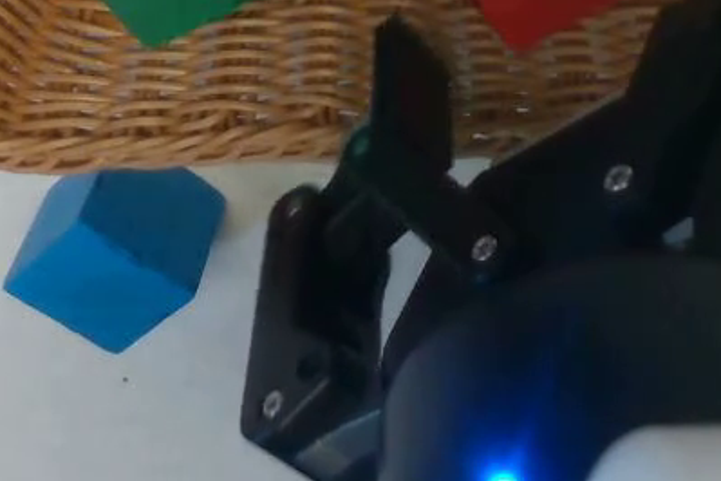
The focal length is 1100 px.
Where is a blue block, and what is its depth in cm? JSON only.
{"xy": [114, 250], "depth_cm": 36.4}
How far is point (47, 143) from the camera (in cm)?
32.5
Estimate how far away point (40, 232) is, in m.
0.386
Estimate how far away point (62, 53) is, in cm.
33.9
